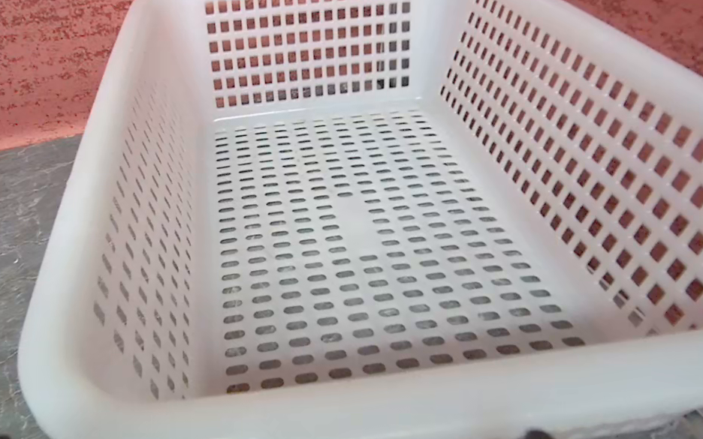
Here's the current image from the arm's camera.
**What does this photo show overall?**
A white plastic container with perforated sides and a slotted bottom fills most of the view, and nothing is inside it. It sits on a grey surface, with a mottled reddish surface behind it.

**What's the range from the camera to the empty white perforated basket at pixel x=325, y=426 (inches)? Format: JSON**
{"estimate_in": 4.6}

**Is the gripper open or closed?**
Can't tell; it isn't clearly visible

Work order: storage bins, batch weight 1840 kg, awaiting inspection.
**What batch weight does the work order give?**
1840 kg

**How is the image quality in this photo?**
The scene is brightly lit, but the image looks somewhat soft.

